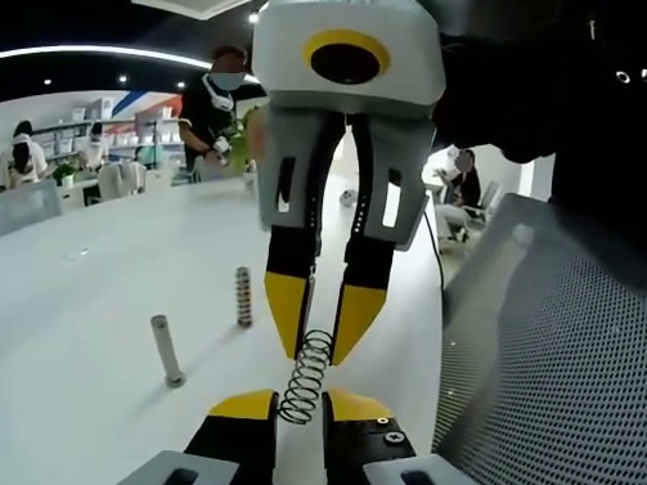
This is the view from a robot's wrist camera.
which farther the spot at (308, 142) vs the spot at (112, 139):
the spot at (112, 139)
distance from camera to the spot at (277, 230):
5 inches
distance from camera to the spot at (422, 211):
5 inches
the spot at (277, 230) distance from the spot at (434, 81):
4 inches
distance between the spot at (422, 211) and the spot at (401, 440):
4 inches
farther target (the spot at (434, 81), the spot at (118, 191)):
the spot at (118, 191)
